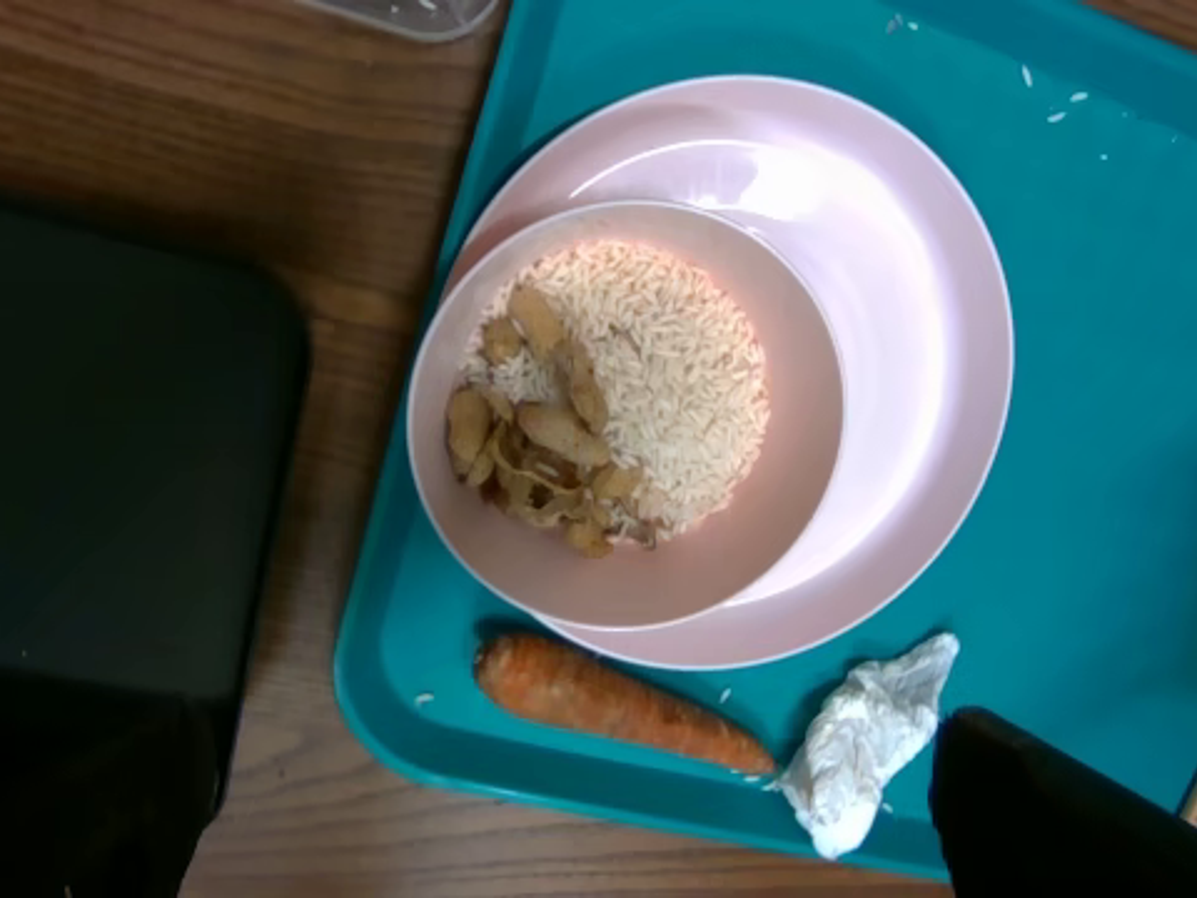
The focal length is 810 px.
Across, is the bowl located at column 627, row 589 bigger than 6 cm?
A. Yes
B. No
A
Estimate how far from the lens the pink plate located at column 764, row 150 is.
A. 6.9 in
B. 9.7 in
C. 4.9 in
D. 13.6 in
B
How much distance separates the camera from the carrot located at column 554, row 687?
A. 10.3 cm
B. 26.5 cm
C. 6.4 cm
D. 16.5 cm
B
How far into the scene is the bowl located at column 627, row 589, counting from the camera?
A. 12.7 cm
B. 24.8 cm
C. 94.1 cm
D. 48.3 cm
B
